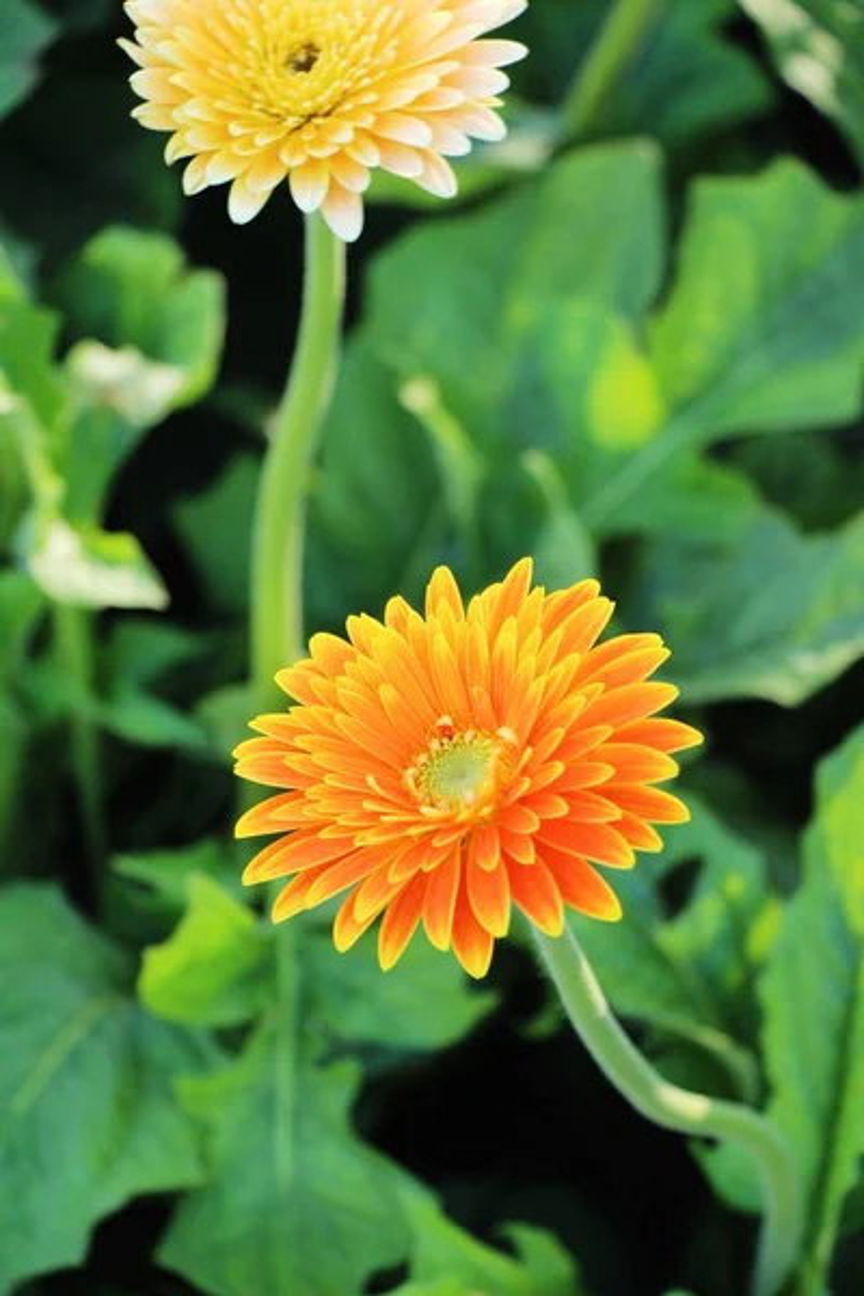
depth of the flower center at (461, 770)
Reply in plain English.
Answer:
I'd estimate 589 millimeters.
What distance separates the green stem at (290, 506) from the camera? Reply in plain English.
Answer:
The green stem at (290, 506) sits about 830 millimeters away.
The surface at (554, 802) and the surface at (582, 340): which one is nearer to the camera? Reply in plain English.
Answer:
It's the surface at (554, 802).
The orange flower disc is how far from the camera? Reply in plain English.
Answer:
That's 589 millimeters.
Between the green stem at (290, 506) and the flower center at (461, 770), what's the distance? Reply in plain English.
Answer:
That's roughly 255 millimeters.
What's the depth to the surface at (502, 821)? Reply in plain English.
Answer:
Approximately 574 millimeters.
Quick one: depth of the surface at (605, 789)? Reply in plain English.
Answer:
The camera is 573 millimeters from the surface at (605, 789).
